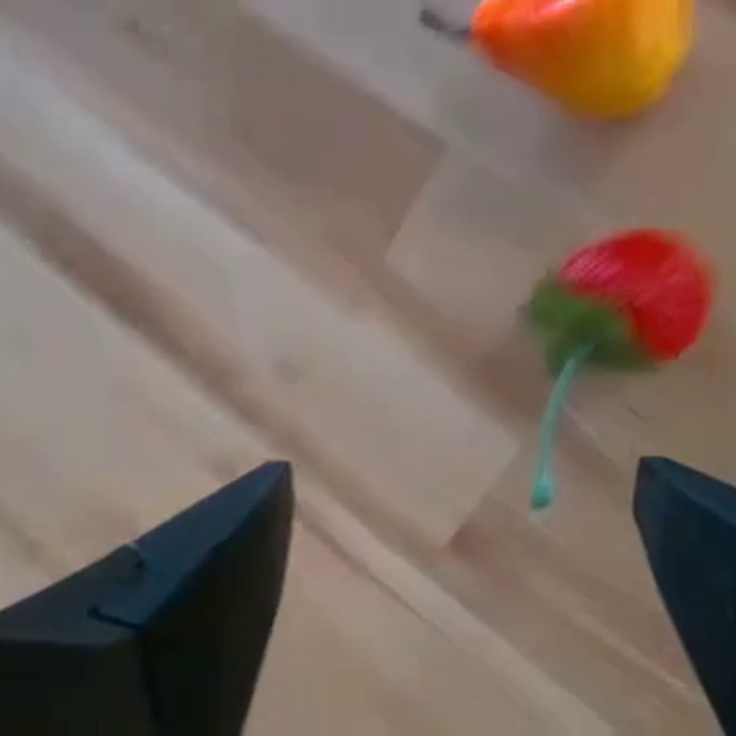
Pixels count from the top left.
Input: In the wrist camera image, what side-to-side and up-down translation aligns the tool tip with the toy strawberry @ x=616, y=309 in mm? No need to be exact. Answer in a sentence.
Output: To point right at the toy strawberry @ x=616, y=309, I need to shift 25 mm to the right and 24 mm up.
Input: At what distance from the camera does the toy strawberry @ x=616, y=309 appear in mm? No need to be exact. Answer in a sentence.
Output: The toy strawberry @ x=616, y=309 appears at a camera distance of 117 mm.
